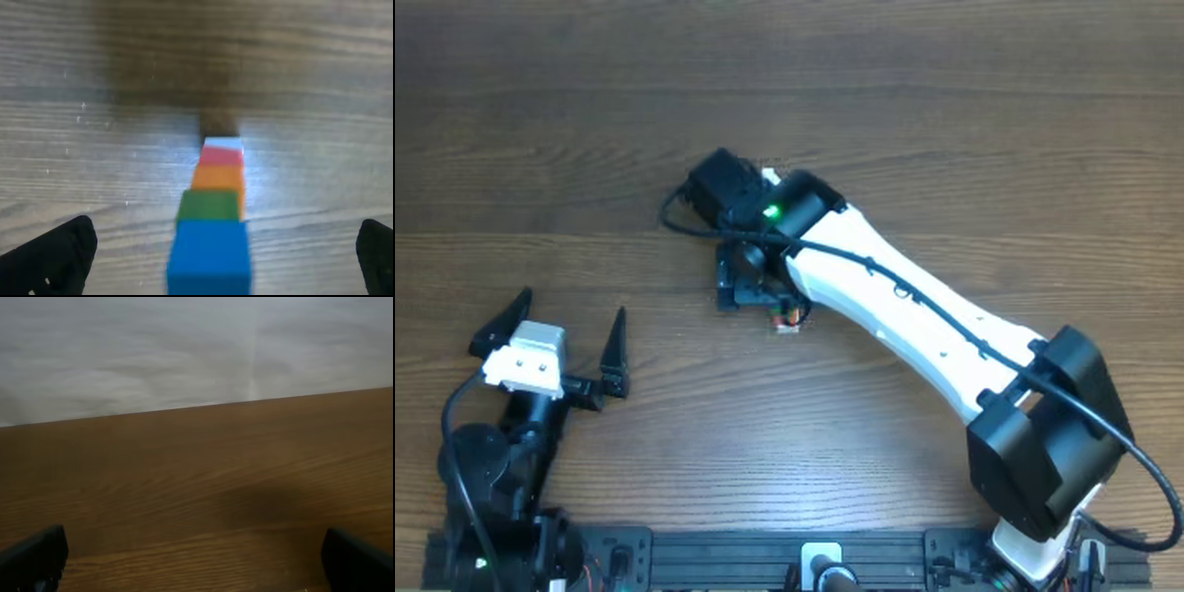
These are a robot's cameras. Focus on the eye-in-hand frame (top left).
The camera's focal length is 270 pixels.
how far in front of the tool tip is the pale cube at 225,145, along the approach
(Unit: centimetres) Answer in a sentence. The approach depth from the fingertips to the pale cube at 225,145 is about 8.8 centimetres.
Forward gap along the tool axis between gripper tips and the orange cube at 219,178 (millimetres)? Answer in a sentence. In the pointing direction, the distance still to close between the jaws and the orange cube at 219,178 is 37 millimetres.
